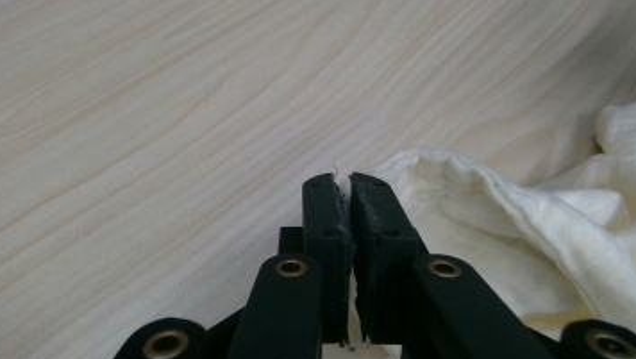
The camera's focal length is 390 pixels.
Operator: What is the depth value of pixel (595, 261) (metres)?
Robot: 0.129
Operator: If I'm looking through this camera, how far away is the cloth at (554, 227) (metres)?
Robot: 0.138
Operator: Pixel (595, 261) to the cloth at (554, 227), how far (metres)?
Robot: 0.016
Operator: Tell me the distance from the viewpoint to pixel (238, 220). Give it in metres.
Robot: 0.161
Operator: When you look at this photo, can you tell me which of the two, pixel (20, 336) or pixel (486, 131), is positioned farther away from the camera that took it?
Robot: pixel (486, 131)
